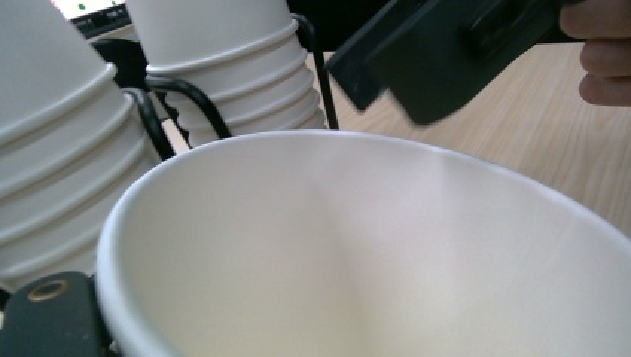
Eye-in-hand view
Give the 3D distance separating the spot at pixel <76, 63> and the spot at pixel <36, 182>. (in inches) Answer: 1.8
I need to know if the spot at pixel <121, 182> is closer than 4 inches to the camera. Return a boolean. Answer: False
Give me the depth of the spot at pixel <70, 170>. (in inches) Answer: 4.5
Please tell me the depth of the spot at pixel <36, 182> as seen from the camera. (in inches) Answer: 4.2
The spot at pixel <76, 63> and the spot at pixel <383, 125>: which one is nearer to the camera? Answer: spot at pixel <76, 63>
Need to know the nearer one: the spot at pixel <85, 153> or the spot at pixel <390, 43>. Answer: spot at pixel <390, 43>
